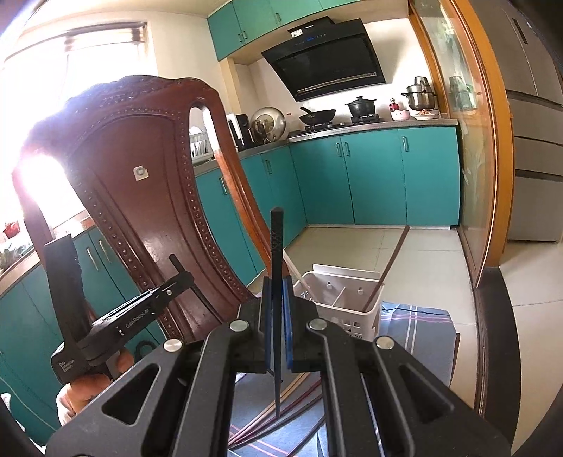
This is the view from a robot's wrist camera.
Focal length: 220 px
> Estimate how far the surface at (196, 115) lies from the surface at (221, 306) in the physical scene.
63.2 inches
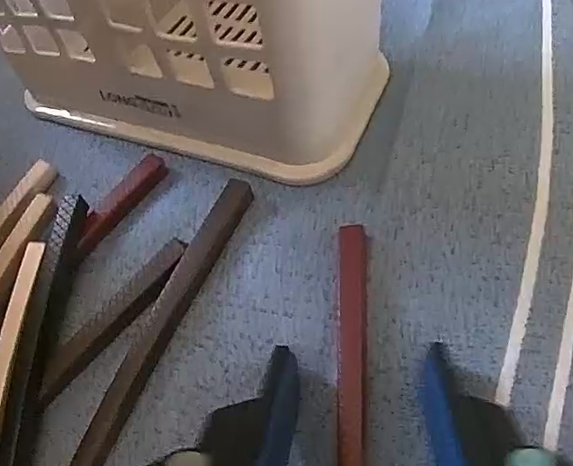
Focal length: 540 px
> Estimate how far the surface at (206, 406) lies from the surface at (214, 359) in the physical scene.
0.5 inches
